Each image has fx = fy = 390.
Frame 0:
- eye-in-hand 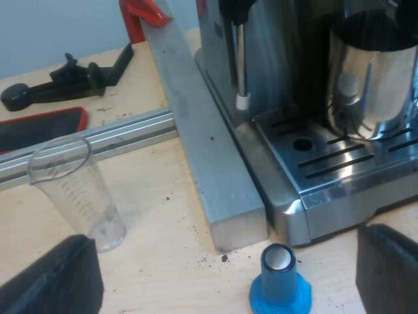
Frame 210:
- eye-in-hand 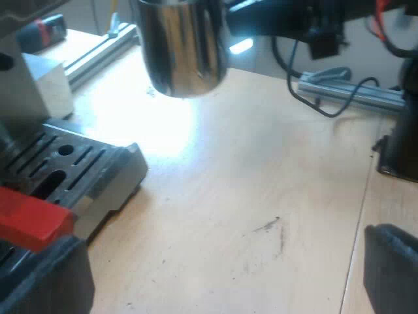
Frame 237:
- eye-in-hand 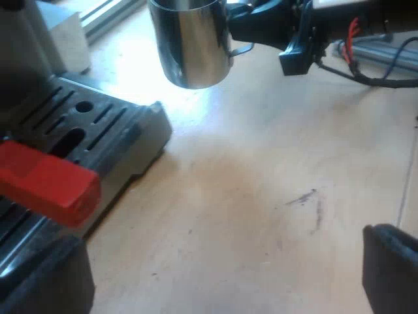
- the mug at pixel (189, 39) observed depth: 38.5 cm
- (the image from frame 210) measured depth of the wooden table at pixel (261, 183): 48.9 cm
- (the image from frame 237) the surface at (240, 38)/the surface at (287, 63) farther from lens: The surface at (240, 38)
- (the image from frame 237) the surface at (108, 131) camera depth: 38.3 cm
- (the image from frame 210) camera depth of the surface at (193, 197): 47.0 cm
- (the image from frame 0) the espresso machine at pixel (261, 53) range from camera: 36.9 cm
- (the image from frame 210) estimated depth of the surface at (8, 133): 43.6 cm
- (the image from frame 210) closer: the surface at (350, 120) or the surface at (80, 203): The surface at (80, 203)
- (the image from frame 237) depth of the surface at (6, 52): 37.2 cm
